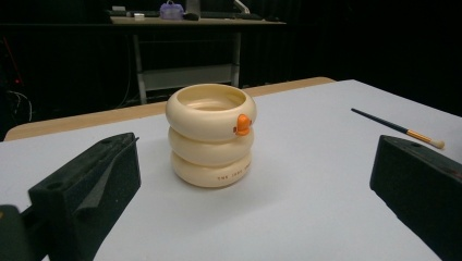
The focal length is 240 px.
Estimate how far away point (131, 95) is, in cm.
184.0
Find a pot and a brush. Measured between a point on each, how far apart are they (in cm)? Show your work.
Pot: at (211, 135), depth ≈ 23.6 cm
Brush: at (398, 128), depth ≈ 42.4 cm
Offset in the image plane ≈ 32.1 cm
Depth offset = 42.4 - 23.6 = 18.8 cm
Distance = sqrt(offset in the image plane^2 + depth offset^2) = sqrt(32.1^2 + 18.8^2) = 37.2 cm
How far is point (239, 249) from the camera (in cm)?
21.3
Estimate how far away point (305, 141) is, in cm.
37.9
